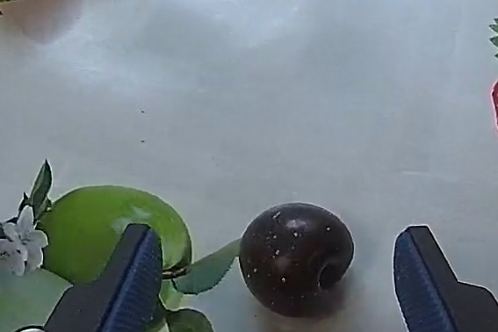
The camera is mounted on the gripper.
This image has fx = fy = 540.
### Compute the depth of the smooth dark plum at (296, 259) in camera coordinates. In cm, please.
It's roughly 11.9 centimetres from the lens.

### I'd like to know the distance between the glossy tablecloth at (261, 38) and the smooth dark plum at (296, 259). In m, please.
My estimate is 0.091 metres.

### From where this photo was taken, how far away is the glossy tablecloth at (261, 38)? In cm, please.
The glossy tablecloth at (261, 38) sits about 18.9 centimetres away.

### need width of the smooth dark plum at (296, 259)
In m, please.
I'd put it at 0.026 metres.

